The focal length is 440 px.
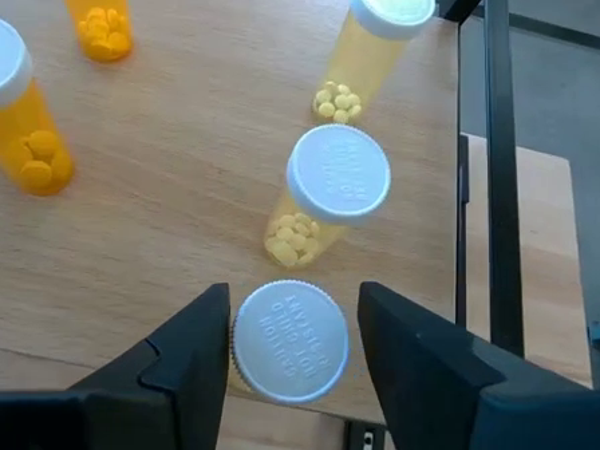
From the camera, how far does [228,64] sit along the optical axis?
190 mm

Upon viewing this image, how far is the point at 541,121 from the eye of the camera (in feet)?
5.071

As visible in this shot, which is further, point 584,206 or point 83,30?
point 584,206

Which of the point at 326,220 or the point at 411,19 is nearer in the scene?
the point at 326,220

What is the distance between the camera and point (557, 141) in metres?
1.527

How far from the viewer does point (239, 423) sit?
0.898 ft

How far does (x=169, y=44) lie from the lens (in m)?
0.186

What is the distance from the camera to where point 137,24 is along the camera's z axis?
0.186 meters

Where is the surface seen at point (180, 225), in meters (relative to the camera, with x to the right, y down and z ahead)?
(-0.045, 0.000, 0.160)

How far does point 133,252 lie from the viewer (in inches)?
5.99

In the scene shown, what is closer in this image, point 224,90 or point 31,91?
point 31,91

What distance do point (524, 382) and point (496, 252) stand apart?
94 mm

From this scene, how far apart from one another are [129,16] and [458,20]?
0.162 metres

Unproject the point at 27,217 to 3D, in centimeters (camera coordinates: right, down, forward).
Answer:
(-9.8, -0.3, 14.7)

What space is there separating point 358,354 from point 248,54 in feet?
0.446

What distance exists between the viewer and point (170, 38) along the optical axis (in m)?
0.188

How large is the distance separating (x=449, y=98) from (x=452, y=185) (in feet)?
0.153

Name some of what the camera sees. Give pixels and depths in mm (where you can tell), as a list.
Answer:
- shelf (160,185): 163 mm
- white-capped bottle (288,342)
